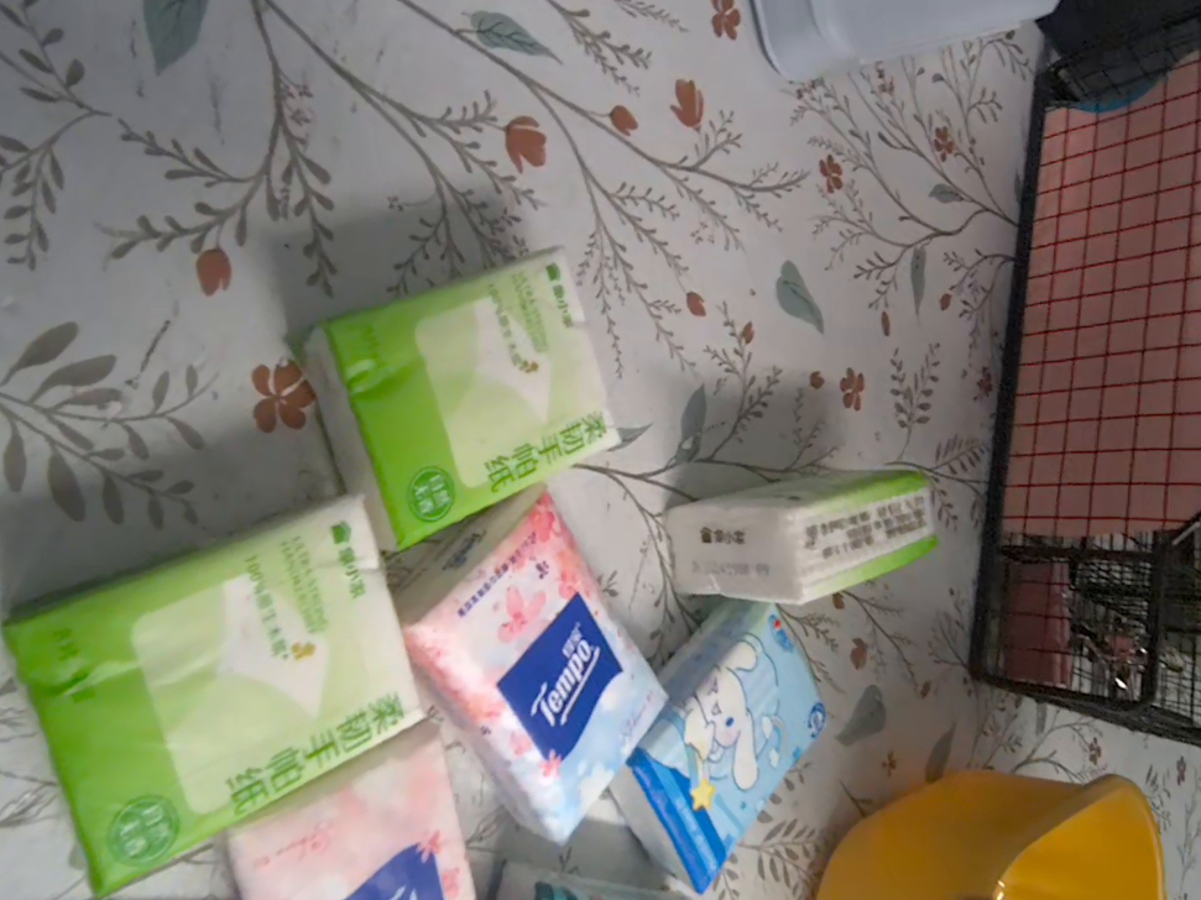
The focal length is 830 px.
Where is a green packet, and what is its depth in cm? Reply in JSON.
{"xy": [219, 674], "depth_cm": 16.7}
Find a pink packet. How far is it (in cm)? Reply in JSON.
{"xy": [350, 869], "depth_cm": 18.1}
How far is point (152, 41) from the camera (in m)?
0.19
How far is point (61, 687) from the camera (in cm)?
15.2
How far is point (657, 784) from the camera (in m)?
0.24
